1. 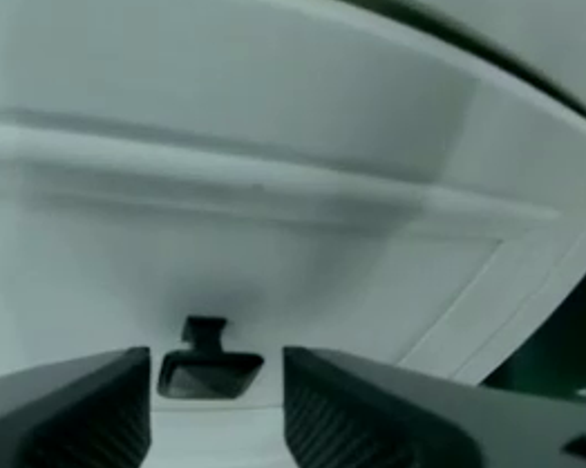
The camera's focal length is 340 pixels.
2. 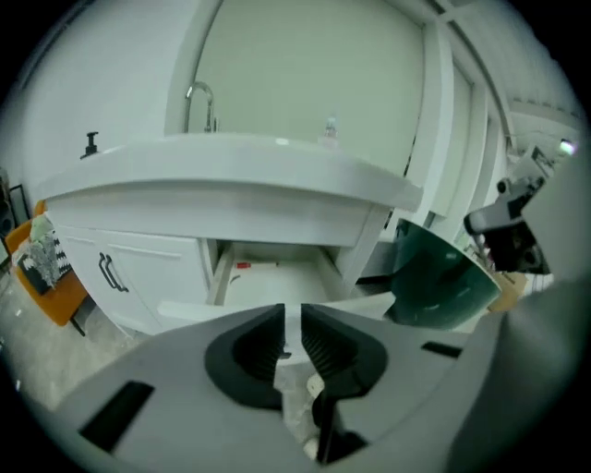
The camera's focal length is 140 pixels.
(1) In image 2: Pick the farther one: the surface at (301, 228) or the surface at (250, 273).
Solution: The surface at (250, 273)
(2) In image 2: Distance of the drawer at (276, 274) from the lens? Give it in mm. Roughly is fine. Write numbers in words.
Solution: Three hundred forty-six millimetres
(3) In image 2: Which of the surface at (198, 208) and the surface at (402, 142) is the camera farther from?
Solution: The surface at (402, 142)
